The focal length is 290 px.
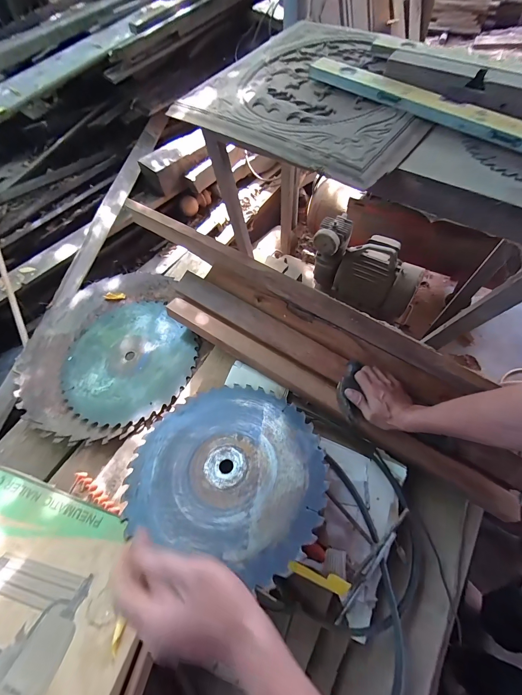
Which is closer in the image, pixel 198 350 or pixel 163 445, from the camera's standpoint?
pixel 163 445

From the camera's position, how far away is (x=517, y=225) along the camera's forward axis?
453 millimetres

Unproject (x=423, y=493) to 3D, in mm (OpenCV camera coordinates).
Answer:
(321, 286, 596)

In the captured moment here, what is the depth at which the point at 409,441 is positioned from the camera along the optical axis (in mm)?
567

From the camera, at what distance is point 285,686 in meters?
0.257

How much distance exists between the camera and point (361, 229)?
1.394 meters

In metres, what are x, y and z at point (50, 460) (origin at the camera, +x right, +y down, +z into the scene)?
(-0.502, 0.265, 0.709)

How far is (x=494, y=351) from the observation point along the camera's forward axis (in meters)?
1.404

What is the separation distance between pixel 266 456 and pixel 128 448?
0.331m

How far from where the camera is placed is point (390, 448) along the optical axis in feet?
1.924

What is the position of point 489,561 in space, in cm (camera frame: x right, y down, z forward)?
(73.6, 68.7, 99.1)

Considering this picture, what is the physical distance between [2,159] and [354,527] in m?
2.243

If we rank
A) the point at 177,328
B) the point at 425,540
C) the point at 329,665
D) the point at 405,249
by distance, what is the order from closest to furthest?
the point at 329,665 → the point at 425,540 → the point at 177,328 → the point at 405,249

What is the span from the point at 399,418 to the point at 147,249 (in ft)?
4.328

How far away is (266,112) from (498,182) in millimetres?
433

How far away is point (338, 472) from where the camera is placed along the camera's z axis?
59.4 centimetres

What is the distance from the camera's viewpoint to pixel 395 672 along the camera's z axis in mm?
514

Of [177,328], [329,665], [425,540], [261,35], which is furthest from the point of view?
[261,35]

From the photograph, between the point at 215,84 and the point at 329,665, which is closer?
the point at 329,665

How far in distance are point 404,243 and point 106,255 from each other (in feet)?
4.498

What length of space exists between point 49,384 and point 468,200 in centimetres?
95.5

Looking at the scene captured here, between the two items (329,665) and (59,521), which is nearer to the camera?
(59,521)

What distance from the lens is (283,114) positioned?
0.539 m
